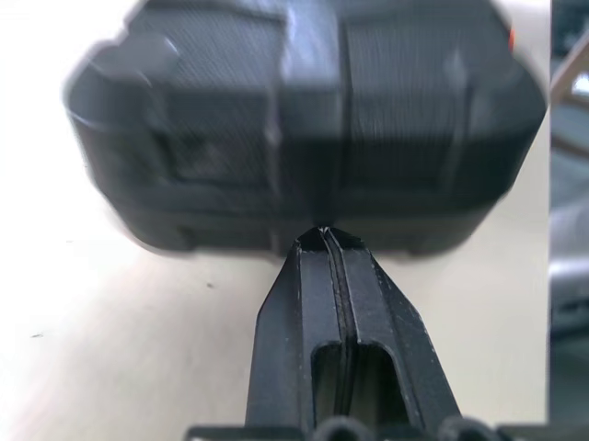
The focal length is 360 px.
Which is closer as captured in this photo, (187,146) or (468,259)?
(187,146)

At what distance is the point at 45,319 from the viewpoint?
101mm

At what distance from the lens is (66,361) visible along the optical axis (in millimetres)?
95

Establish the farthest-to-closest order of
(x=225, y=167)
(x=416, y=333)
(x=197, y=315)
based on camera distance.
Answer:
(x=197, y=315), (x=225, y=167), (x=416, y=333)

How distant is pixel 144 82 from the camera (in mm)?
80

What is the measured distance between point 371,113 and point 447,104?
1.7cm

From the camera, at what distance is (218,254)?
0.117 m

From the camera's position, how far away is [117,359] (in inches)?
3.77

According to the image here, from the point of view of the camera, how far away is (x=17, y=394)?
3.50 inches

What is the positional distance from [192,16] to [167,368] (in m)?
0.089

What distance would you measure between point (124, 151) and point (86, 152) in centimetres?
1.3

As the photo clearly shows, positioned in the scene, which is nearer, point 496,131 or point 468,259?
point 496,131

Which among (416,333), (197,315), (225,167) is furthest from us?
(197,315)

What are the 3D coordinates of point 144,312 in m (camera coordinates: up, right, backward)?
(-0.026, -0.043, -0.104)

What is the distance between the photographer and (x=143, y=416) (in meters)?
0.087

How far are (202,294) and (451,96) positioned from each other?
84mm

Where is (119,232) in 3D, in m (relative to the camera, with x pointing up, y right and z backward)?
(-0.003, -0.058, -0.120)

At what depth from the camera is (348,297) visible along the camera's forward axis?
0.065 metres

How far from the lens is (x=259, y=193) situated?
87 mm

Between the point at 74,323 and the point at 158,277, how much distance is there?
0.025 metres

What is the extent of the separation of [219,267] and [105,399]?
4.5 centimetres

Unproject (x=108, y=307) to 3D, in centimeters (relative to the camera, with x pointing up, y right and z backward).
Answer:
(-2.5, -5.4, -10.5)

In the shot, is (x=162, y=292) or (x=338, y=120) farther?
(x=162, y=292)
